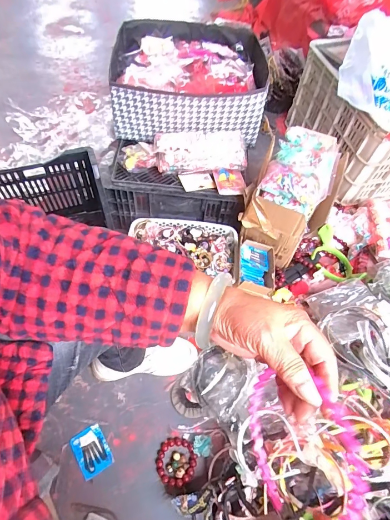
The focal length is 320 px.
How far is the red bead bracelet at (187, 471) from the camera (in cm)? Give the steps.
Endpoints: (175, 436), (176, 487)
True span ≈ 10.7 cm
Span in the image = √((176 − 175)² + (487 − 436)²) = 51 px
Distance from the camera = focal length × true span / span in the image = 320 × 10.7 / 51 = 67.1 cm
